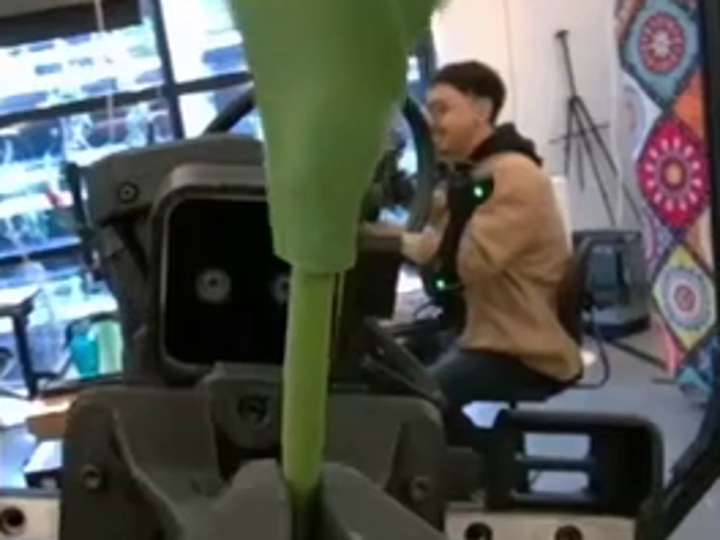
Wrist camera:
Of the broad leaf at (334, 20) and the person at (497, 241), the camera is farther from the person.
Of point (271, 58) and point (715, 72), the camera is farther from point (715, 72).
Of point (181, 495) and the thin green stem at (298, 440), the camera is farther from point (181, 495).
Of point (405, 39) and point (647, 113), the camera is farther from point (647, 113).
Of point (631, 315) and point (653, 276), the camera is farther from point (631, 315).
A straight line from the thin green stem at (298, 440) to the broad leaf at (334, 20) would be 1.8 in long.
